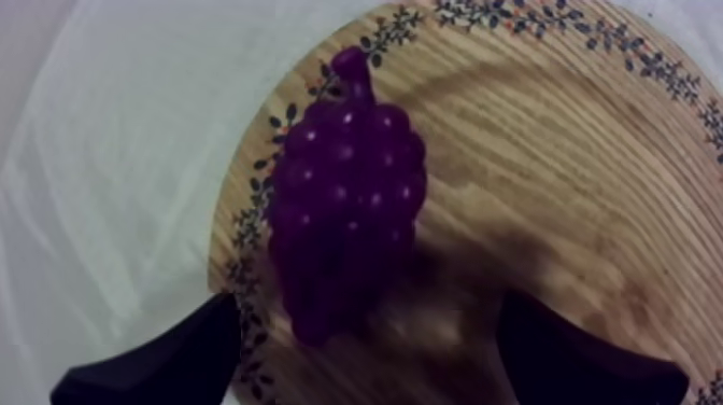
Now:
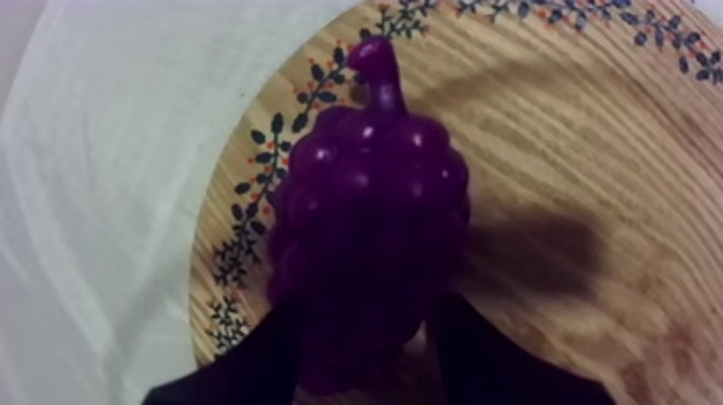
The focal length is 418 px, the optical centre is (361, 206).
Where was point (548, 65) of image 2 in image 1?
[513, 66]
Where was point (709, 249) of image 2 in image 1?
[657, 217]
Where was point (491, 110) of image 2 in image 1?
[466, 102]
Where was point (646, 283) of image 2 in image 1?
[600, 244]
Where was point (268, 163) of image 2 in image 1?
[282, 143]
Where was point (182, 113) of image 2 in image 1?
[208, 104]
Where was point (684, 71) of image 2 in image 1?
[630, 69]
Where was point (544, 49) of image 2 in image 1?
[510, 53]
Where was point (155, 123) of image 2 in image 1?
[183, 112]
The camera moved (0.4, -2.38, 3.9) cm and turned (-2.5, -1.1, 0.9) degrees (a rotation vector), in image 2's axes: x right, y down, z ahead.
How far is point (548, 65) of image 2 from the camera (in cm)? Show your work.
Same point in image 1: (513, 66)
Lens distortion: too large to triangulate
Depth by eye ≈ 15.5 cm
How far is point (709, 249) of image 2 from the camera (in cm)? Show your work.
Same point in image 1: (657, 217)
Lens distortion: too large to triangulate
Depth by eye ≈ 13.7 cm
